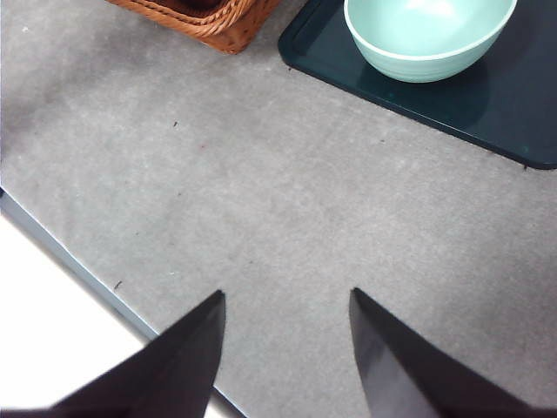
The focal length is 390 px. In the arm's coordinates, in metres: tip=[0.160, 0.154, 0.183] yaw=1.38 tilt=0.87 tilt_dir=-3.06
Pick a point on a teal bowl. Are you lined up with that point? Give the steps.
Teal bowl: at (419, 41)
Where the gripper would land if lowered vertically: (359, 354)
Gap right in the picture ≈ 0.073 m
Gap up in the picture ≈ 0.250 m
Picture right, in the arm's axes = (cos(yaw), sin(yaw)) = (cos(1.38), sin(1.38)) = (0.190, 0.982)
Picture up, in the arm's axes = (-sin(yaw), cos(yaw)) = (-0.982, 0.190)
Move = gap right * picture right + gap up * picture up = 0.073 * (0.190, 0.982) + 0.250 * (-0.982, 0.190) = (-0.232, 0.119) m
Target = tip + move = (0.160, 0.154) + (-0.232, 0.119) = (-0.072, 0.273) m
Distance to move = sqrt((-0.232)^2 + 0.119^2) = 0.261 m
Lined up (within 0.02 m)? 0.261 >= 0.02, so no
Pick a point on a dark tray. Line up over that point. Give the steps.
Dark tray: at (498, 104)
Where the gripper would land if lowered vertically: (359, 354)
Gap right in the picture ≈ 0.120 m
Gap up in the picture ≈ 0.176 m
Picture right, in the arm's axes = (cos(yaw), sin(yaw)) = (cos(1.38), sin(1.38)) = (0.190, 0.982)
Picture up, in the arm's axes = (-sin(yaw), cos(yaw)) = (-0.982, 0.190)
Move = gap right * picture right + gap up * picture up = 0.120 * (0.190, 0.982) + 0.176 * (-0.982, 0.190) = (-0.150, 0.151) m
Target = tip + move = (0.160, 0.154) + (-0.150, 0.151) = (0.010, 0.305) m
Distance to move = sqrt((-0.150)^2 + 0.151^2) = 0.213 m
Already lined up (within 0.02 m)? 0.213 >= 0.02, so no
